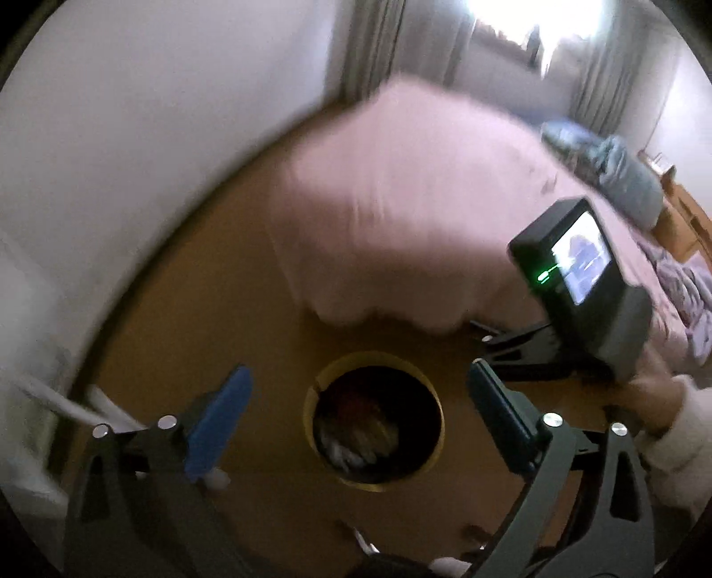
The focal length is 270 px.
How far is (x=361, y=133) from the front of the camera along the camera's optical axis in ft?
2.09

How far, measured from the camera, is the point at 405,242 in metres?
0.48

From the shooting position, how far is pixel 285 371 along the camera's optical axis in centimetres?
66.4

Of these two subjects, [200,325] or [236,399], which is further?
[200,325]

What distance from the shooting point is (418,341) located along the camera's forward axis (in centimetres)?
77.0

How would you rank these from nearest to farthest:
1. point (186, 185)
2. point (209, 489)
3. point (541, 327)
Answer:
1. point (541, 327)
2. point (209, 489)
3. point (186, 185)

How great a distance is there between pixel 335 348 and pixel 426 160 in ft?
1.79

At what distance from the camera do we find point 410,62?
1674 mm

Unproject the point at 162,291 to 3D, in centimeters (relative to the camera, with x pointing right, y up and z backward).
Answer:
(-60.8, 0.7, -72.1)

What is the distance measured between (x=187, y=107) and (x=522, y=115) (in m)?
2.56

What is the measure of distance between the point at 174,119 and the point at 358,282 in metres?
0.77

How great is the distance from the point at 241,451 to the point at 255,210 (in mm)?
859

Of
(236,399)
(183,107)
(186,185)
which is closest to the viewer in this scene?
(236,399)

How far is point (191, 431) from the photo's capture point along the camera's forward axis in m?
0.07

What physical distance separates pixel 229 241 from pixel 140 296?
0.38 m

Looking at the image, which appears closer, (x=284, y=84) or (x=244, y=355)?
(x=244, y=355)

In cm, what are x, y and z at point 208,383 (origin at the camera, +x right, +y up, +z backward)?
(-36.6, -22.7, -60.0)

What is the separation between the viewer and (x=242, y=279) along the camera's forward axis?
806 millimetres

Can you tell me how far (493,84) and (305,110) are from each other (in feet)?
5.40

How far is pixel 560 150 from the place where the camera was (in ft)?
3.69

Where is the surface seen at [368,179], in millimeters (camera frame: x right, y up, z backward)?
(31, 231, -517)

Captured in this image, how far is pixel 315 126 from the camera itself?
63.33 inches

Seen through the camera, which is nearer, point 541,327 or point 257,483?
point 541,327
